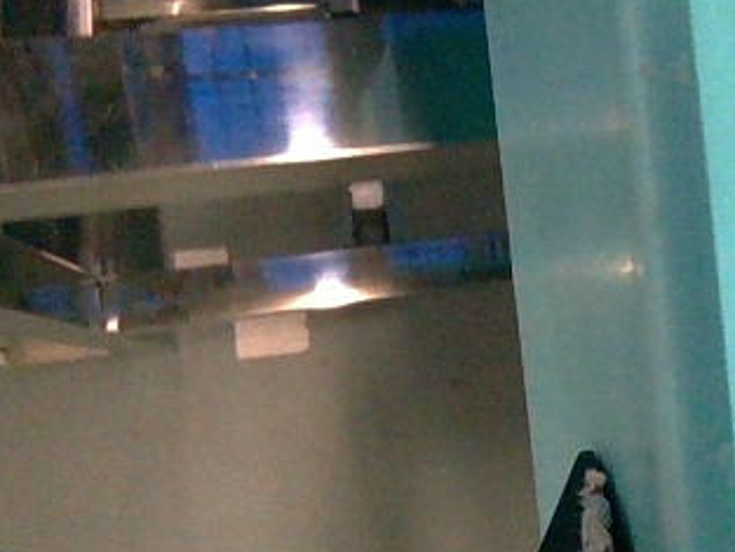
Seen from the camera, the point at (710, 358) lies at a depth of 62 millimeters.
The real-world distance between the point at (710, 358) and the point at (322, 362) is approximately 821 millimeters.
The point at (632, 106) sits 59 millimeters from the camera.
